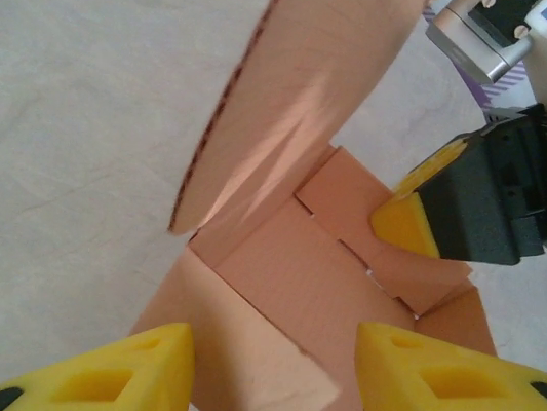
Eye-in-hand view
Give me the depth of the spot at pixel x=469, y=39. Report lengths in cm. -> 17.7cm
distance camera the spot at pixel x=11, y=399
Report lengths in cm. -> 6.1cm
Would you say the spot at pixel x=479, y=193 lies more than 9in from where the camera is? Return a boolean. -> False
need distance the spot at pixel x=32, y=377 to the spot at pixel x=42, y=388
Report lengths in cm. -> 0.5cm
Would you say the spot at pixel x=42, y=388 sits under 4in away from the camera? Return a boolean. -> True
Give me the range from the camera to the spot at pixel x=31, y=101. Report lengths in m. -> 0.240m
